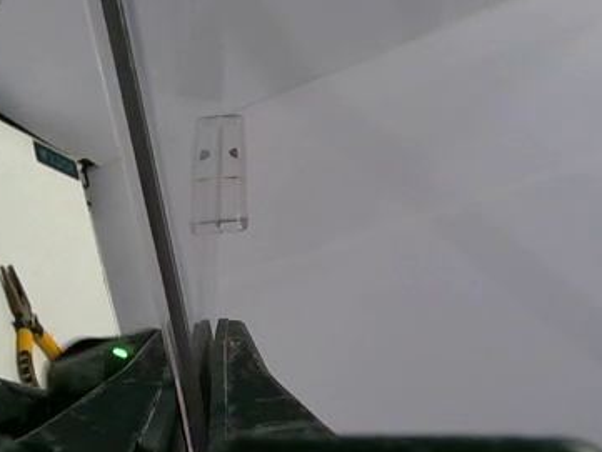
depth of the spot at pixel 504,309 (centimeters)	86.4
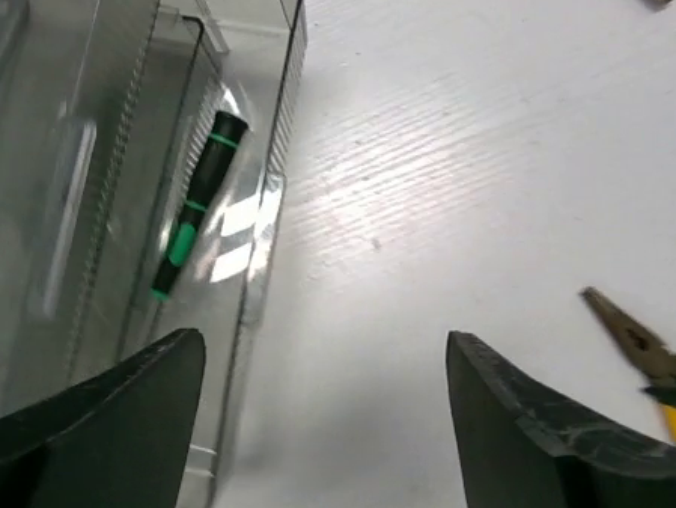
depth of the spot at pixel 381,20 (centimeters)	37.2
